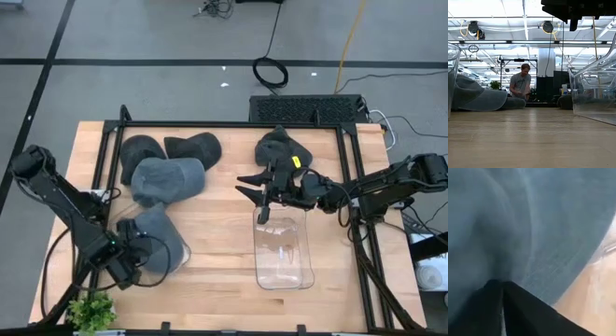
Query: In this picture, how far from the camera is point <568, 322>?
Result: 7.2 cm
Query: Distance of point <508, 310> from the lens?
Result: 9.1 cm
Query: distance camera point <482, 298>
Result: 8.5 cm
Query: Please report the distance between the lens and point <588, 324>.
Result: 19.0 cm
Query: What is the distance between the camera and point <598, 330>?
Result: 19.2 cm
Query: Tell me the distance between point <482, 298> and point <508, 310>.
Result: 1.2 cm
